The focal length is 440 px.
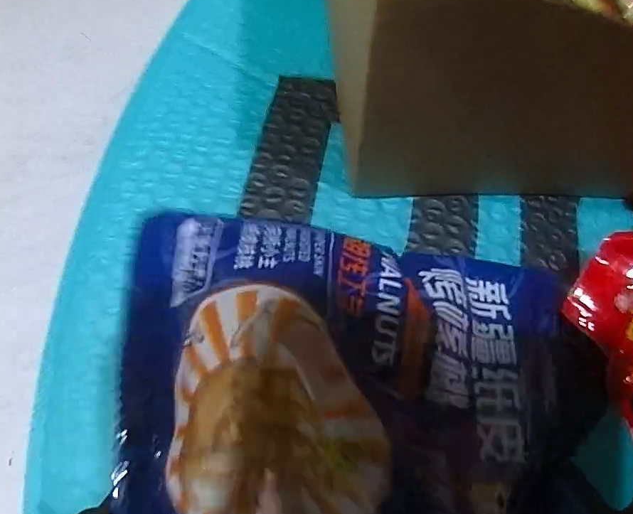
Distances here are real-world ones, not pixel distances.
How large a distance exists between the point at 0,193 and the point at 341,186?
175 mm

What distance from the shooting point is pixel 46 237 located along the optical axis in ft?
0.554

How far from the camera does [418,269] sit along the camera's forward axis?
5.44 inches

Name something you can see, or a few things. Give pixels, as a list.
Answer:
- blue walnut bag (327,402)

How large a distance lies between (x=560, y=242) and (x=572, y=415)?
0.065m

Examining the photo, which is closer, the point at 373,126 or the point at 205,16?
the point at 373,126

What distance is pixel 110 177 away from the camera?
17.1 centimetres

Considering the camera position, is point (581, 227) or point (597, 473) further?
point (581, 227)

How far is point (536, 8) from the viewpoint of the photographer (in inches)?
2.89

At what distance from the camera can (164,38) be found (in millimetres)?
201

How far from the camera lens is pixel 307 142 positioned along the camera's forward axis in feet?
0.547

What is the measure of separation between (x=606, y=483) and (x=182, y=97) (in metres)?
0.232

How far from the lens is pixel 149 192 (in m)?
0.165

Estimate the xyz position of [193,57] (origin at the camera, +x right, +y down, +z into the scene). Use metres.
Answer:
(-0.060, -0.098, 0.191)

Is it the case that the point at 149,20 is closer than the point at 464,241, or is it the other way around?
the point at 464,241

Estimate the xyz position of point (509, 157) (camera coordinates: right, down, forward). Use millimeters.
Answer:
(61, -34, 131)

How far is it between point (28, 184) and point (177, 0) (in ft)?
0.433

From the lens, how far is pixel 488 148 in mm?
126
